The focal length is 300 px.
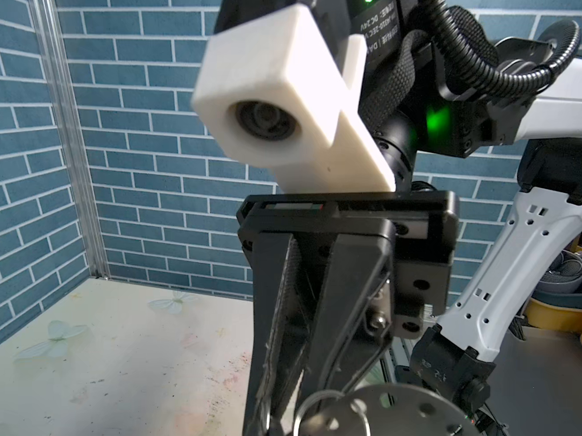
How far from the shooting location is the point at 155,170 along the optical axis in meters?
0.696

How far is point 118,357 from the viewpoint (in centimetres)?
49.3

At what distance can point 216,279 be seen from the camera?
770 mm

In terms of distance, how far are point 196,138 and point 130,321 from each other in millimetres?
395

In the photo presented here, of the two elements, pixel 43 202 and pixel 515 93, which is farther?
pixel 43 202

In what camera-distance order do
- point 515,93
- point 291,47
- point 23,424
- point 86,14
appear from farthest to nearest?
point 86,14 → point 23,424 → point 515,93 → point 291,47

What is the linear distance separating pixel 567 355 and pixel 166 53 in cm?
98.1

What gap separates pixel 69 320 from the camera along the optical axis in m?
0.568

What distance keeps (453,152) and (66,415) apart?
56.2 cm

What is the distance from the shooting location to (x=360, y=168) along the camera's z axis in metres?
0.129

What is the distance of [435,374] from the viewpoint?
39.4 centimetres

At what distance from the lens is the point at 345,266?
11.5 centimetres

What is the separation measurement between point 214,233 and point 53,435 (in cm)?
46.8

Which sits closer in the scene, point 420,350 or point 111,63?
point 420,350

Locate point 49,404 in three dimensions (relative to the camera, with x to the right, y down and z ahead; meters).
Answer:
(-0.372, 0.266, 0.393)

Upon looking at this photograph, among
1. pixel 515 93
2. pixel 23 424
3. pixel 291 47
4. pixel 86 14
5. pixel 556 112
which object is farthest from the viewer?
pixel 86 14

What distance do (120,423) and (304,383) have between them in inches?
17.21

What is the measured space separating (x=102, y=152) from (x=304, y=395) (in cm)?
77.5

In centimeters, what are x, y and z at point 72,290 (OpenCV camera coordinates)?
(-56.0, 17.1, 69.4)

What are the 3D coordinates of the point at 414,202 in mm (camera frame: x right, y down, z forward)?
(48, -4, 125)

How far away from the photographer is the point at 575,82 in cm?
26.4

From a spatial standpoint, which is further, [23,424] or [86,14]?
[86,14]

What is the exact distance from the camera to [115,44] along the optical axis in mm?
624
